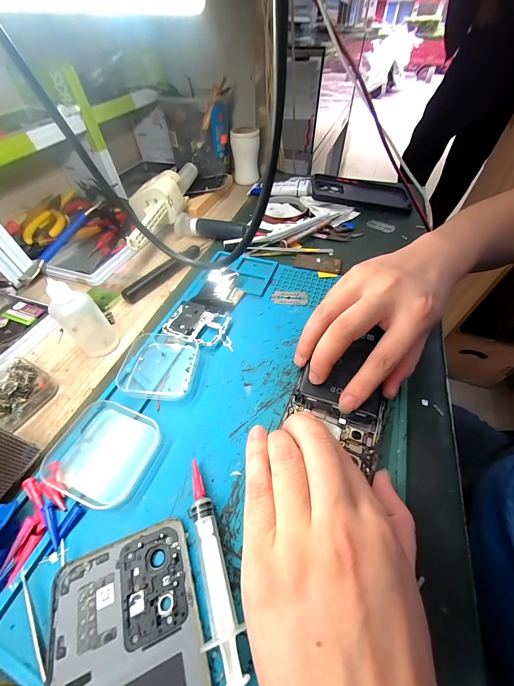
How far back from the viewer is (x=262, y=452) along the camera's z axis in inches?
6.17

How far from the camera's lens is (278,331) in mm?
267

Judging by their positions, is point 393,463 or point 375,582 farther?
point 393,463

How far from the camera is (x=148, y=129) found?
1.688 ft

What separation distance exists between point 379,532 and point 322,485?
3.0cm

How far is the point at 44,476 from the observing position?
7.00 inches

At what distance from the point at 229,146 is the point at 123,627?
631 millimetres

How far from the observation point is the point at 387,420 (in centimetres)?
20.7

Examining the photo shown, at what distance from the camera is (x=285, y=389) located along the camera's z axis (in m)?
0.226

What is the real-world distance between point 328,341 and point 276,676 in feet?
0.530

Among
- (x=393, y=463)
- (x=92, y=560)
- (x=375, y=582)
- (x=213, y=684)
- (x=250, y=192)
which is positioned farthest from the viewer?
(x=250, y=192)

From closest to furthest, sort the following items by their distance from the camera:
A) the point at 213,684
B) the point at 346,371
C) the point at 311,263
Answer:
the point at 213,684, the point at 346,371, the point at 311,263

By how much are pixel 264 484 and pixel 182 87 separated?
0.654 metres

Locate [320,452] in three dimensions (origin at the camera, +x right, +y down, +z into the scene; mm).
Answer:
(34, 59, 138)

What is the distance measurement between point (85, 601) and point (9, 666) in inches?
1.66

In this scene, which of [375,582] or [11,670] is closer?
[375,582]

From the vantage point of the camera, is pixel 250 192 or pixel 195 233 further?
pixel 250 192

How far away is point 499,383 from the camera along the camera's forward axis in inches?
38.60

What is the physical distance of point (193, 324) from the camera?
0.269 m

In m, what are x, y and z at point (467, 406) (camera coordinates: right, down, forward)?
(0.851, 0.256, 1.031)

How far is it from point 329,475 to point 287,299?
20.4cm

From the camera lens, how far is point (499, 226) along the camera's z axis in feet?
0.843

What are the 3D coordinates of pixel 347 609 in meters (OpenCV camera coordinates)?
(0.035, 0.102, 0.098)
